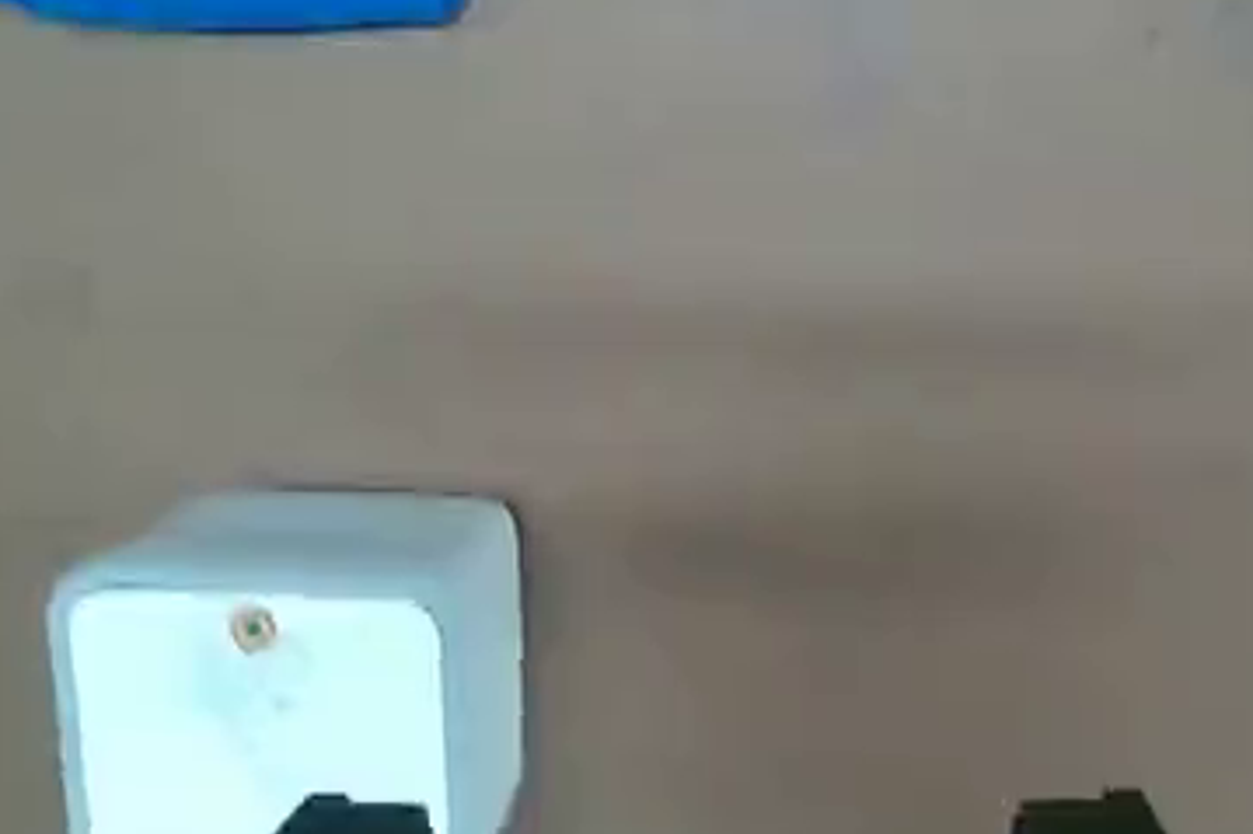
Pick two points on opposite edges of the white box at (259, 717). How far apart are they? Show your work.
Real span ≈ 17.4 cm
Opposite edges: (57, 717), (521, 717)
Span in pixels = 521 - 57 = 464 px
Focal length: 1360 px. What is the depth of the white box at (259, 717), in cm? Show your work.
Depth = focal length * real span / span in pixels = 1360 * 17.4 / 464 = 51.0 cm
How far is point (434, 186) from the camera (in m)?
0.557
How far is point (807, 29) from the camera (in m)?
0.542
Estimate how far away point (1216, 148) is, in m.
0.553
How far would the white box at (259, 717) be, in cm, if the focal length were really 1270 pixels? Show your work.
Depth = focal length * real span / span in pixels = 1270 * 17.4 / 464 = 47.6 cm
